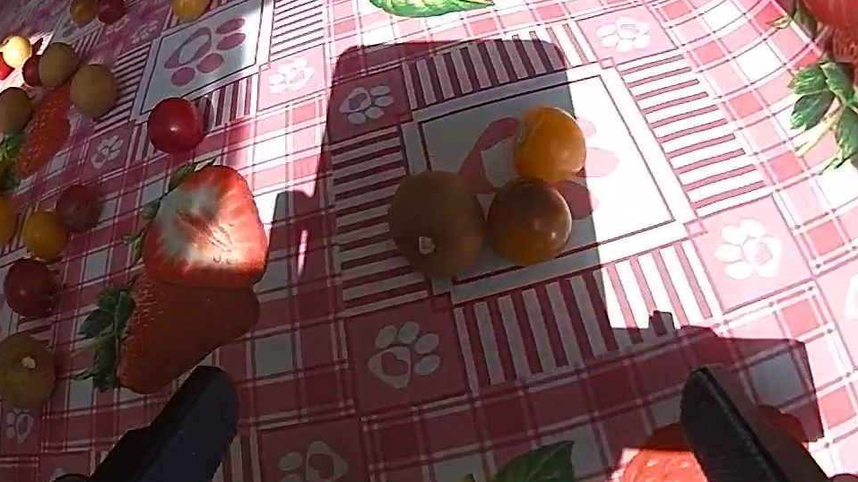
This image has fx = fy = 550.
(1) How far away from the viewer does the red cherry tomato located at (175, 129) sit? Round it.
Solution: 7 inches.
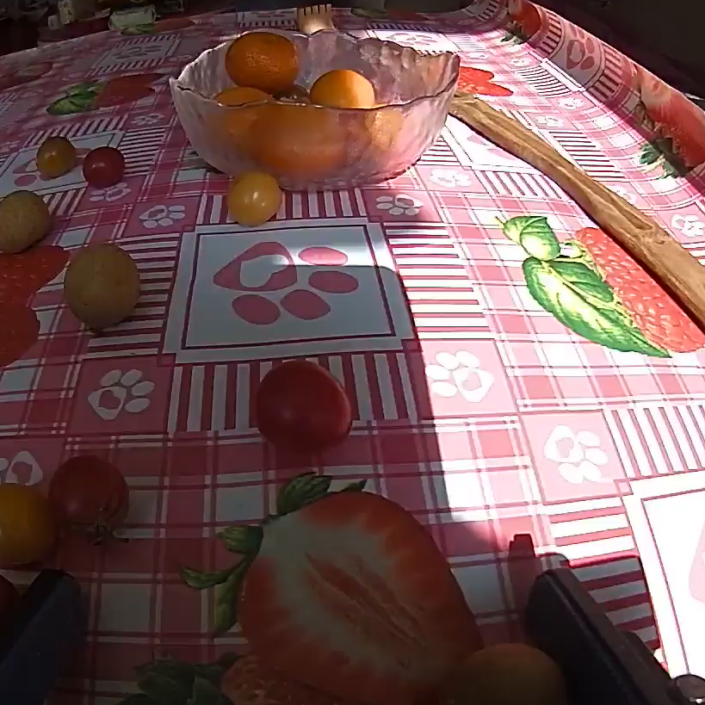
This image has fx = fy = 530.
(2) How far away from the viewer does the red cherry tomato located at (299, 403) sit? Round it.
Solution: 5 inches.
